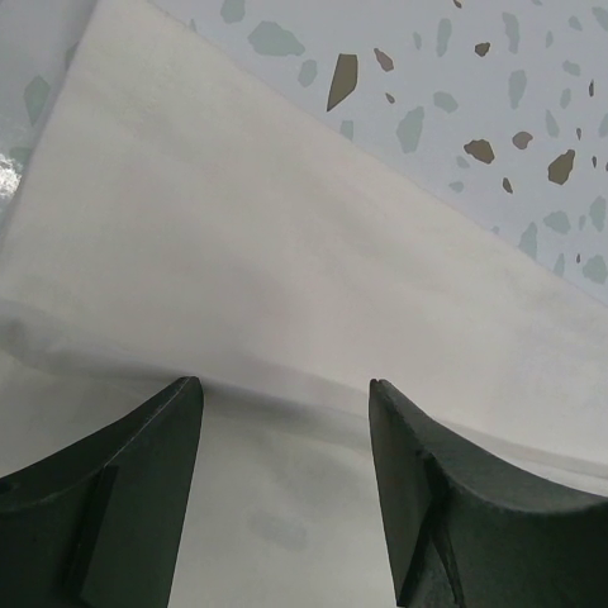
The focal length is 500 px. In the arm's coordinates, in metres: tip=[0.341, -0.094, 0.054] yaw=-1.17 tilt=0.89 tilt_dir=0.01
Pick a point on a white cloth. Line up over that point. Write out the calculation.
White cloth: pixel (196, 231)
Spot straight below the gripper: (238, 367)
Gap right in the picture: about -0.016 m
Gap up in the picture: about 0.051 m
Picture right, in the arm's axes = (cos(yaw), sin(yaw)) = (cos(-1.17), sin(-1.17)) = (0.390, -0.921)
Picture up, in the arm's axes = (-sin(yaw), cos(yaw)) = (0.921, 0.390)
Move = gap right * picture right + gap up * picture up = -0.016 * (0.390, -0.921) + 0.051 * (0.921, 0.390) = (0.041, 0.035) m
Target = tip + move = (0.341, -0.094) + (0.041, 0.035) = (0.382, -0.059) m
Length of the move = sqrt(0.041^2 + 0.035^2) = 0.054 m
Lined up before moving (within 0.02 m)? 0.054 >= 0.02, so no
